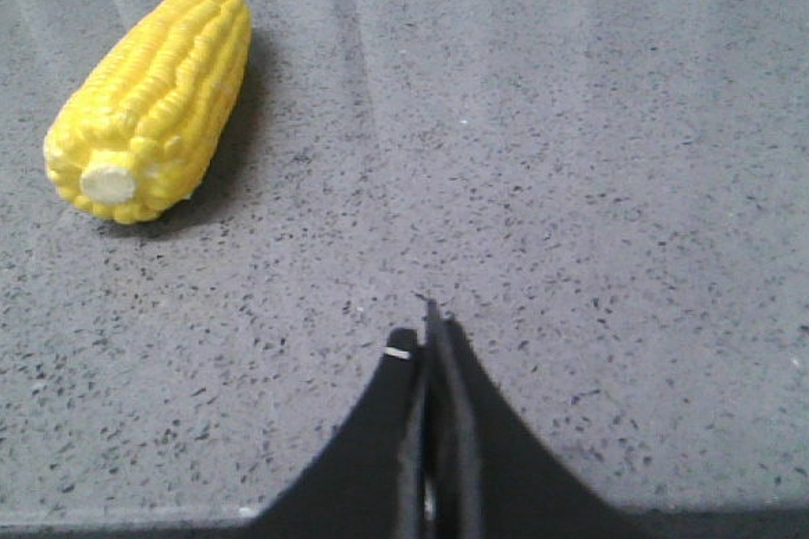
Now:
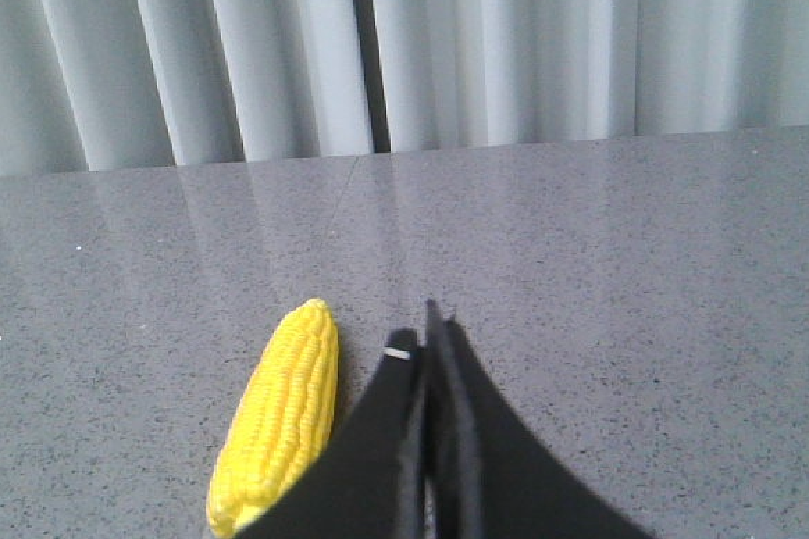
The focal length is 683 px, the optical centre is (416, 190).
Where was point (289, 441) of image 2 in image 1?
[158, 77]
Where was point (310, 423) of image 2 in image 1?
[194, 69]
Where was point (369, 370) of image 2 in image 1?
[293, 63]
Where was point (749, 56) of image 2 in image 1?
out of view
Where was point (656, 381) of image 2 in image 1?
[652, 48]
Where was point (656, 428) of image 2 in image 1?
[652, 87]
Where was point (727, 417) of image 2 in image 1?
[742, 71]
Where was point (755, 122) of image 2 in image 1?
out of view
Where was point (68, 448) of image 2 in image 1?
out of view
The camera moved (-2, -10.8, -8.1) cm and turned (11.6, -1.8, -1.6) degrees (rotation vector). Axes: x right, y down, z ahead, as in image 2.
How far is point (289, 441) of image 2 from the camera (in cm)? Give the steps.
Same point in image 1: (158, 77)
Lens distortion: small
With the camera's turn undone = (158, 77) rotated by (-11.6, 1.8, 1.6) degrees = (187, 210)
Shift in y = 210 - 441 = -231 px
Pixels from centre = 210 - 190 = 20 px
Depth = (focal length × move down - pixels from centre × move ahead) / shift = (683 × (-10.8) - 20 × (-8.1)) / (-231) = (-7376.4 - (-162)) / (-231) = -7214.4 / (-231) = 31.2 cm
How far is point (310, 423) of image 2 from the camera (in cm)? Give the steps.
Same point in image 1: (194, 69)
Lens distortion: small
With the camera's turn undone = (194, 69) rotated by (-11.6, 1.8, 1.6) degrees = (222, 203)
Shift in y = 203 - 423 = -220 px
Pixels from centre = 203 - 190 = 13 px
Depth = (focal length × move down - pixels from centre × move ahead) / shift = (683 × (-10.8) - 13 × (-8.1)) / (-220) = (-7376.4 - (-105.3)) / (-220) = -7271.1 / (-220) = 33.1 cm
